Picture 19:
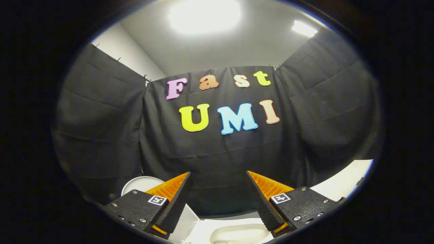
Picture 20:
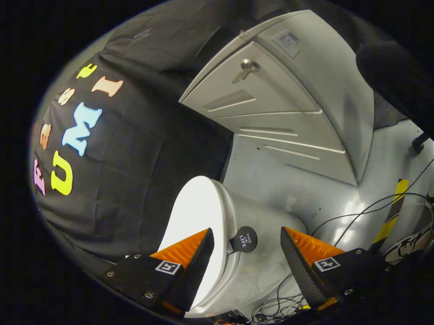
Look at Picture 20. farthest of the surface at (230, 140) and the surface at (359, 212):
surface at (230, 140)
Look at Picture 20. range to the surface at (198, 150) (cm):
116.8
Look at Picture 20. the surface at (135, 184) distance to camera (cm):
92.1
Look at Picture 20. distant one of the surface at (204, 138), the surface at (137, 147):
surface at (204, 138)
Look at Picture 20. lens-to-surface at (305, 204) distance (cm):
43.7
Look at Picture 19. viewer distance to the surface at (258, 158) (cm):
100.6
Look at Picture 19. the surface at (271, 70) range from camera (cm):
133.7
